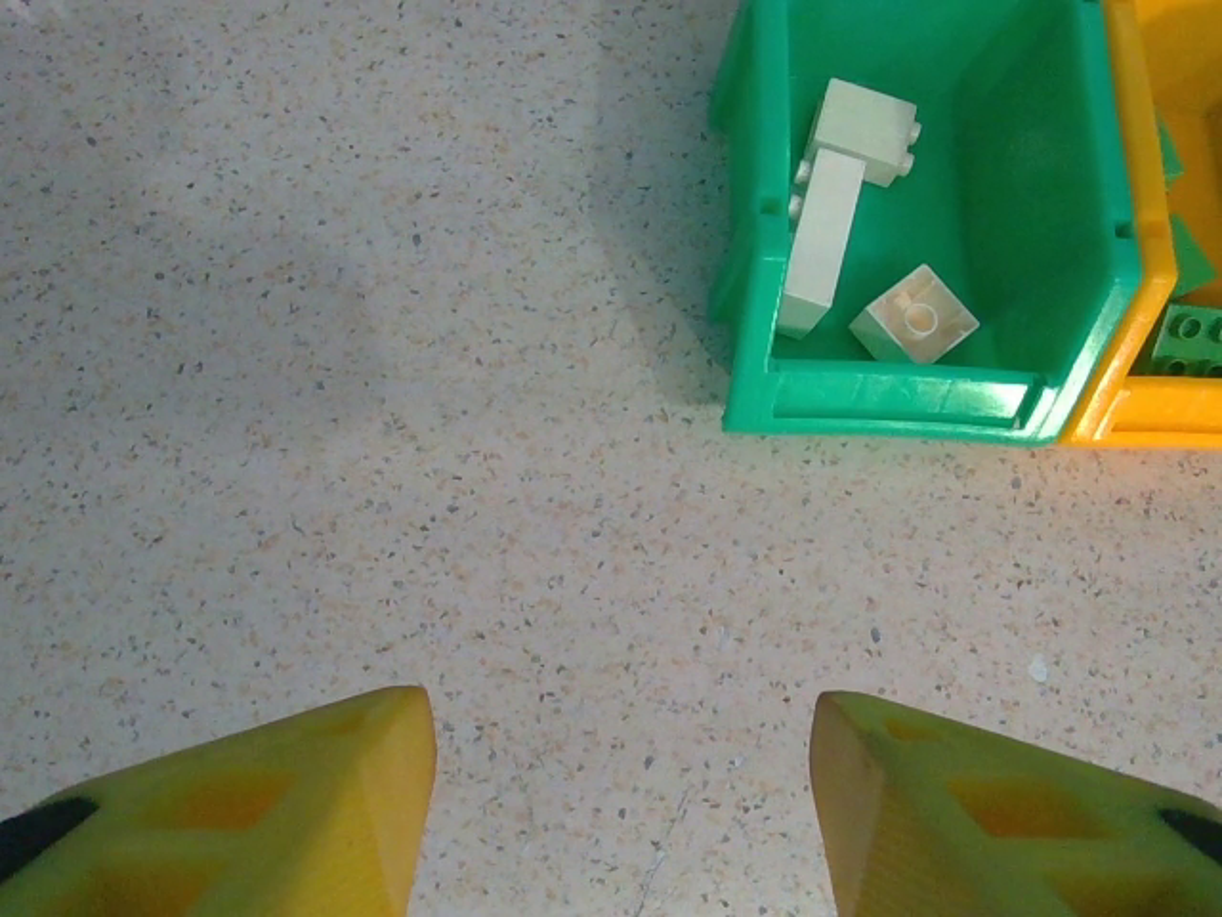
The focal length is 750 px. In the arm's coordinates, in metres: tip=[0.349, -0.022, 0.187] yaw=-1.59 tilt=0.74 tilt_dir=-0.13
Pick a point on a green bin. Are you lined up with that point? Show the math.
Green bin: pixel (1012, 205)
Where the gripper would land if lowered vertically: (572, 684)
Offset right in the picture ≈ 0.165 m
Offset up in the picture ≈ 0.178 m
Picture right, in the arm's axes = (cos(yaw), sin(yaw)) = (cos(-1.59), sin(-1.59)) = (-0.019, -1.000)
Picture up, in the arm's axes = (-sin(yaw), cos(yaw)) = (1.000, -0.019)
Move = offset right × picture right + offset up × picture up = 0.165 × (-0.019, -1.000) + 0.178 × (1.000, -0.019) = (0.175, -0.168) m
New position = tip + move = (0.349, -0.022) + (0.175, -0.168) = (0.524, -0.190) m
Length of the move = √(0.175² + (-0.168)²) = 0.243 m
Lined up (within 0.02 m)? 0.243 ≥ 0.02, so no
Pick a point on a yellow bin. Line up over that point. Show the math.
Yellow bin: pixel (1165, 39)
Where the gripper would land if lowered vertically: (572, 684)
Offset right in the picture ≈ 0.227 m
Offset up in the picture ≈ 0.247 m
Picture right, in the arm's axes = (cos(yaw), sin(yaw)) = (cos(-1.59), sin(-1.59)) = (-0.019, -1.000)
Picture up, in the arm's axes = (-sin(yaw), cos(yaw)) = (1.000, -0.019)
Move = offset right × picture right + offset up × picture up = 0.227 × (-0.019, -1.000) + 0.247 × (1.000, -0.019) = (0.243, -0.232) m
New position = tip + move = (0.349, -0.022) + (0.243, -0.232) = (0.592, -0.254) m
Length of the move = √(0.243² + (-0.232)²) = 0.336 m
Lined up before moving (within 0.02 m)? 0.336 ≥ 0.02, so no
